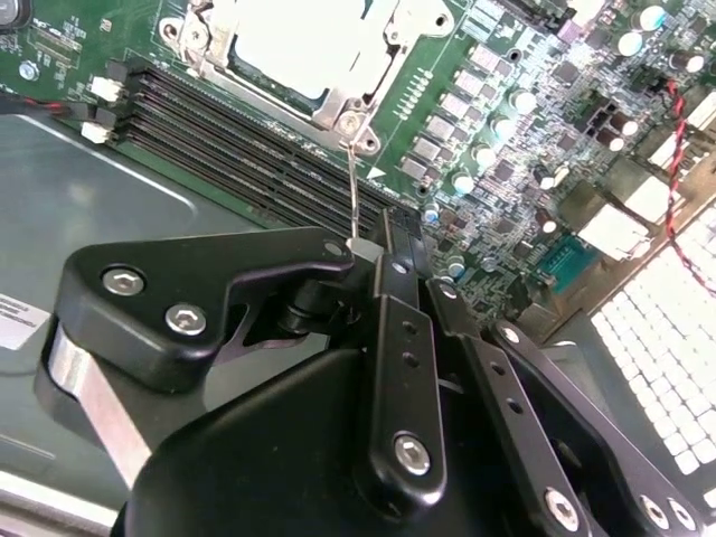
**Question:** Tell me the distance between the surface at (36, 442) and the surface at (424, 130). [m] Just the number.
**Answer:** 0.286

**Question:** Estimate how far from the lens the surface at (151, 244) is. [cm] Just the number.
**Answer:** 8.4

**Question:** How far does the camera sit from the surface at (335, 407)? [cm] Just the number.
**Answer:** 7.4

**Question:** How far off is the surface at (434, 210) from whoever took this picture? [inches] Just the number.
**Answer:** 8.0

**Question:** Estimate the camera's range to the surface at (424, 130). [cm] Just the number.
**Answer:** 18.6

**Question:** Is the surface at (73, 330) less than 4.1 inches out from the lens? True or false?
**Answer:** true

